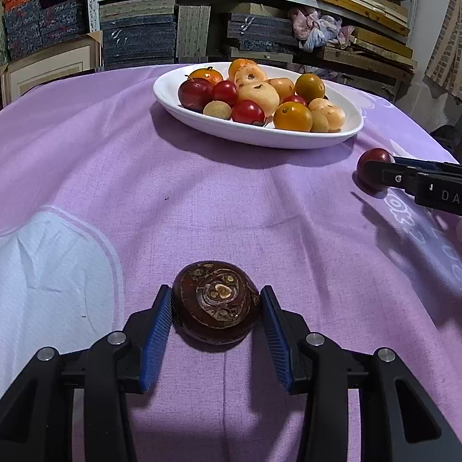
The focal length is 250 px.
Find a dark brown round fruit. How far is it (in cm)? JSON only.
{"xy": [215, 300], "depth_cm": 10.6}
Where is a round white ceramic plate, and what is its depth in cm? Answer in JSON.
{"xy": [232, 133], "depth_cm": 19.3}
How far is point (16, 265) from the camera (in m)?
0.126
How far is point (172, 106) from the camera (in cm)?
20.2
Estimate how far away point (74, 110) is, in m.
0.292
